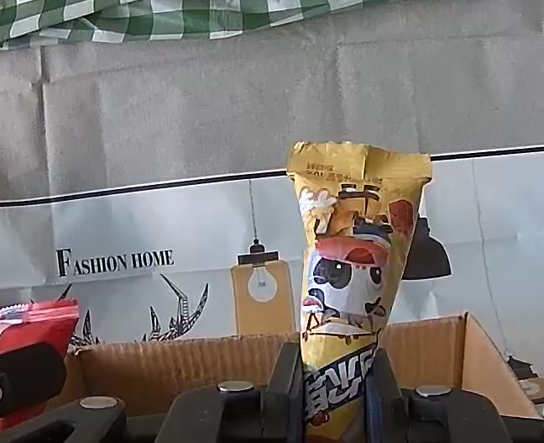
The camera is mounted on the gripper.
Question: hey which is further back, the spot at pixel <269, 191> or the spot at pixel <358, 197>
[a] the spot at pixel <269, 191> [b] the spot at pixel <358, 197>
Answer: [a]

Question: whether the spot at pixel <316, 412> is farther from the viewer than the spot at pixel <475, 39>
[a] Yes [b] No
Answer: [b]

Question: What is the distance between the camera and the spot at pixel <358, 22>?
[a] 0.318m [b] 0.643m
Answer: [b]

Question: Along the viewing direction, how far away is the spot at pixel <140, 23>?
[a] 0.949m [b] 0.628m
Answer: [b]

